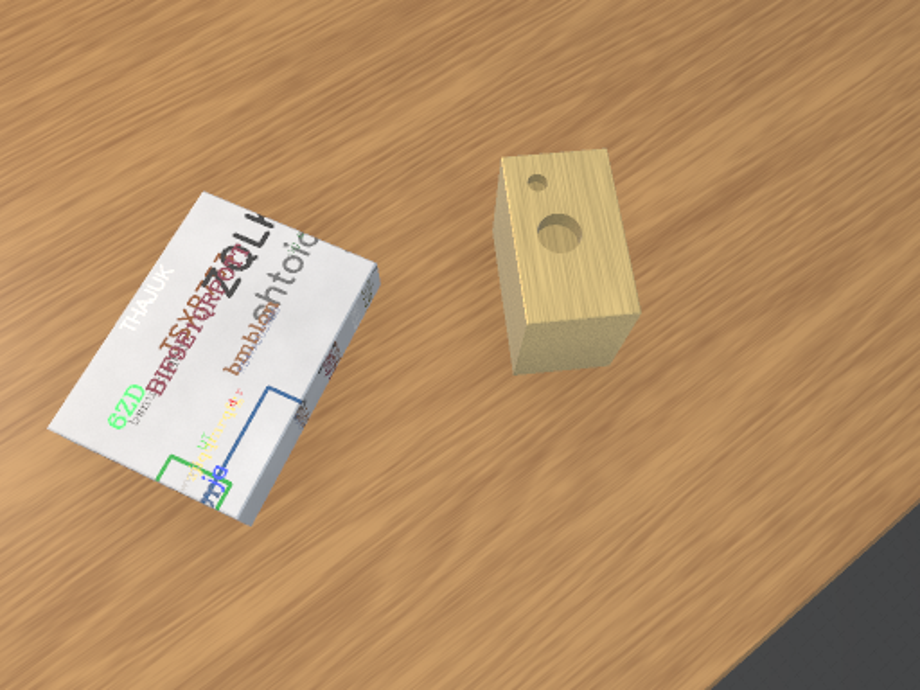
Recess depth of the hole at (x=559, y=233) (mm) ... 9
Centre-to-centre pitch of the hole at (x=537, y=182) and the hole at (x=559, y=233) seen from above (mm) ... 25
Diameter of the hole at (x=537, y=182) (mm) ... 8
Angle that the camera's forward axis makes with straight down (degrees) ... 21
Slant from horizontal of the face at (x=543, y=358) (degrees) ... 90
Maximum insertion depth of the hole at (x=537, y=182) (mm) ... 6
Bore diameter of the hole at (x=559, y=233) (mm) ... 18
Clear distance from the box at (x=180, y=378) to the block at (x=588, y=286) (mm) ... 57
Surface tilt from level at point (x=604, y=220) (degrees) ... 0
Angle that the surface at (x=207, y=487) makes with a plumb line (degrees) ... 90
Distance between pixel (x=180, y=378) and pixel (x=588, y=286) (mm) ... 176
